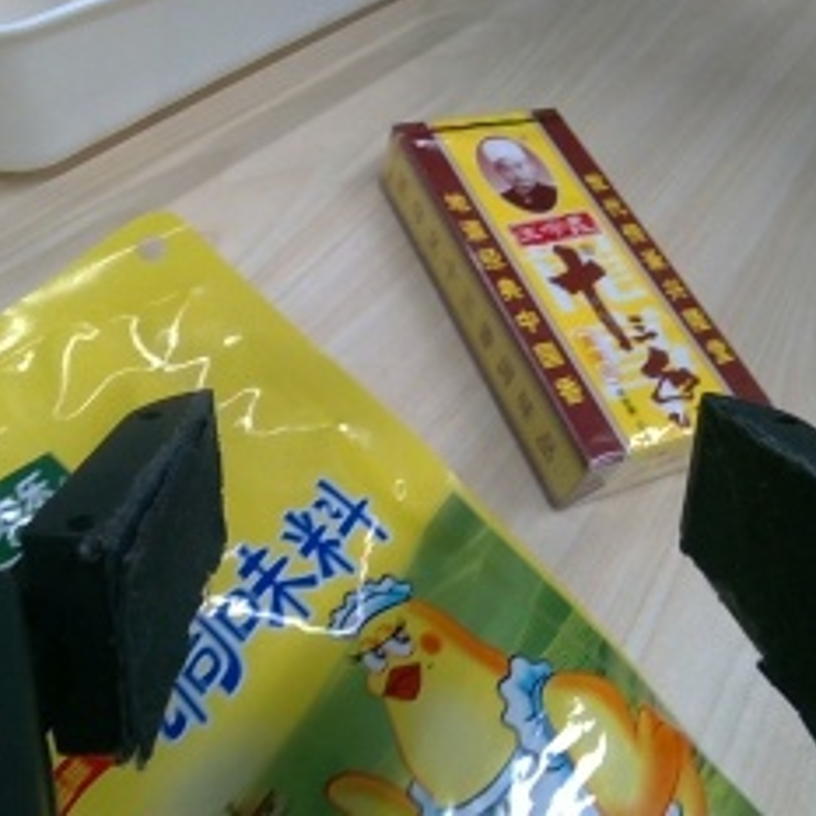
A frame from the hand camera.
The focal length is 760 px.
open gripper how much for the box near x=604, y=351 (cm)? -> 6.3 centimeters
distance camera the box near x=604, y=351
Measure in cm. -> 19.1 centimeters
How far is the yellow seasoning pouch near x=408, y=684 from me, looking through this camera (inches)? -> 5.5 inches
